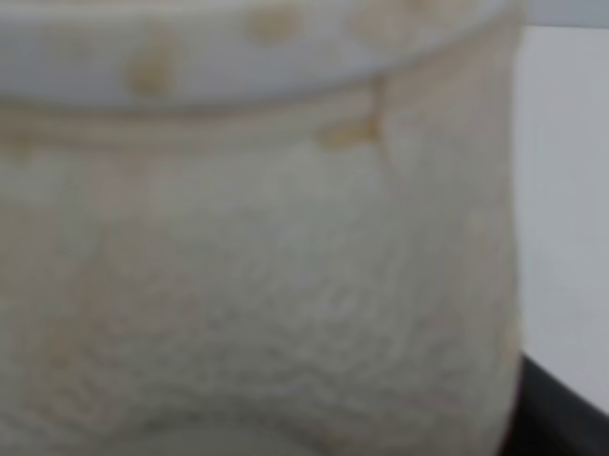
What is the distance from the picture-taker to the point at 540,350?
0.336ft

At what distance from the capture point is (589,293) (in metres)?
0.152

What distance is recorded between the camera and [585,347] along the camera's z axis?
0.141 meters
